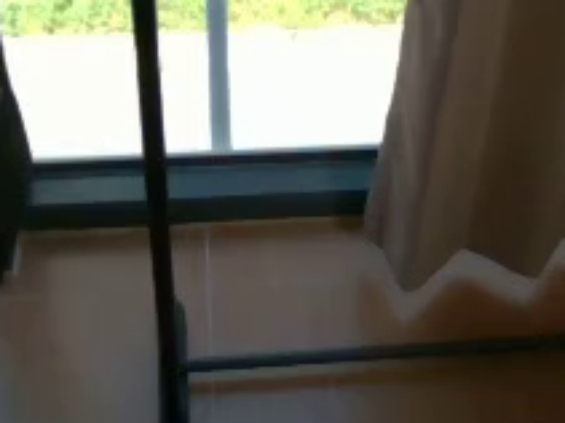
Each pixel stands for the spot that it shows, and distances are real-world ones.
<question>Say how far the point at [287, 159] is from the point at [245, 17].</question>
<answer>0.29m</answer>
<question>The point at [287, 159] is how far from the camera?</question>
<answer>1.53m</answer>
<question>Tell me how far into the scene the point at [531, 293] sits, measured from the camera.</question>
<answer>1.42m</answer>
